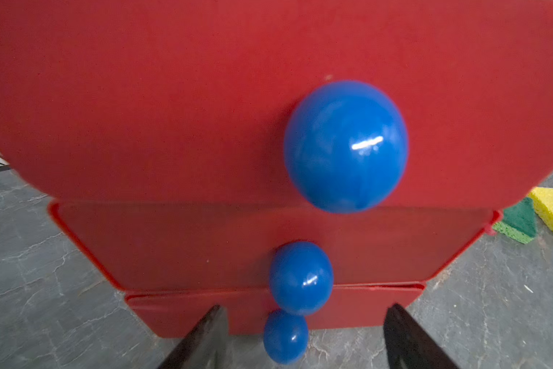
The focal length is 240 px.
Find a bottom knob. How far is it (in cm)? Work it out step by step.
Pixel: (285, 335)
Edges: (263, 331), (307, 345)
Span in pixels = sqrt((307 - 263)**2 + (345 - 331)**2) = 46 px
Real span ~ 2.9 cm
Depth = focal length * real span / span in pixels = 240 * 2.9 / 46 = 15.1 cm
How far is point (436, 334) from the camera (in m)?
0.217
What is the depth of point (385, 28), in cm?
5.7
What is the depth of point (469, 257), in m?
0.278
